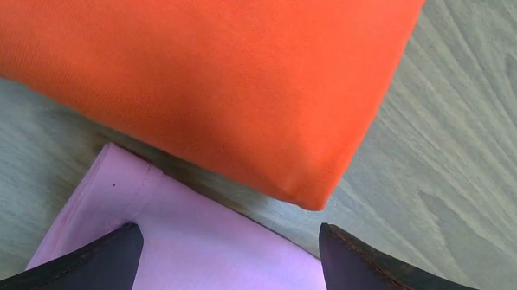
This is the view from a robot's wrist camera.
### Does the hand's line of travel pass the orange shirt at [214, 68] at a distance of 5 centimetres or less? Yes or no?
No.

